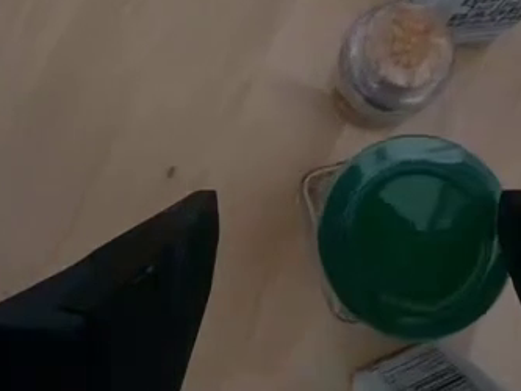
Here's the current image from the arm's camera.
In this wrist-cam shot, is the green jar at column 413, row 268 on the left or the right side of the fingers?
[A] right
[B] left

A

